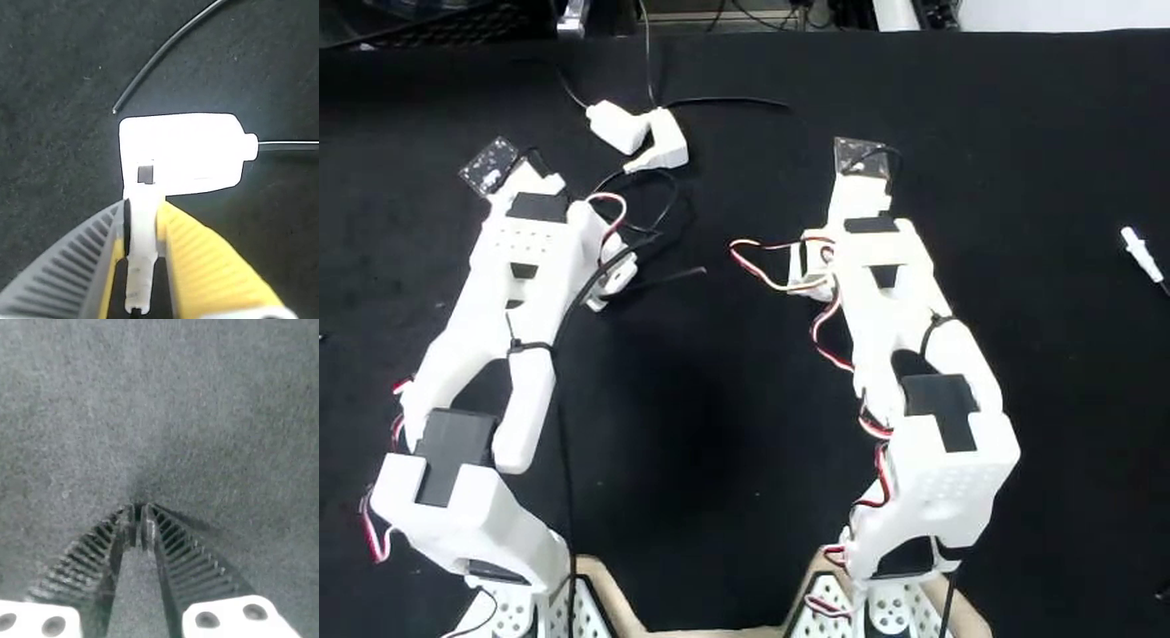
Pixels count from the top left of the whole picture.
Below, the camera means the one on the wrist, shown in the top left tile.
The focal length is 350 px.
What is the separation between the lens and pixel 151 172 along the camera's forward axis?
0.135 meters

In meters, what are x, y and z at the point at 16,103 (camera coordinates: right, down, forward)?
(-0.057, -0.023, 0.141)

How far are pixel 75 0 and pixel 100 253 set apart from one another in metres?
0.094

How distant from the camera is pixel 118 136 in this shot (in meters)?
0.152

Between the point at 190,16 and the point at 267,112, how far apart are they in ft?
0.178

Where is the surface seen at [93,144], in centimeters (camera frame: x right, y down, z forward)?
(-2.8, -0.6, 15.2)

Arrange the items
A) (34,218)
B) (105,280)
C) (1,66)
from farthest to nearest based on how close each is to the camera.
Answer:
1. (34,218)
2. (1,66)
3. (105,280)

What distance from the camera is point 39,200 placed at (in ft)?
0.510

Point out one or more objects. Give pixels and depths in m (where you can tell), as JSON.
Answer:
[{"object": "white outlet block", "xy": [180, 150]}, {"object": "slim white two-prong plug", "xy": [139, 255], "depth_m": 0.129}]

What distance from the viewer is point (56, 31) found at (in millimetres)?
135

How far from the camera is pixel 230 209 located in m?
0.174

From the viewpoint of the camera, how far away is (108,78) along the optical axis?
14.4 centimetres

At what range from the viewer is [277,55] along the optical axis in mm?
152

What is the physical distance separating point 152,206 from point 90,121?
0.151 feet

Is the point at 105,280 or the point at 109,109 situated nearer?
the point at 105,280

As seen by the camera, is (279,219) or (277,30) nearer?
(277,30)

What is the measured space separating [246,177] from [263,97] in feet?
0.124

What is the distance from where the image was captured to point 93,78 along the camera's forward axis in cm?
14.3
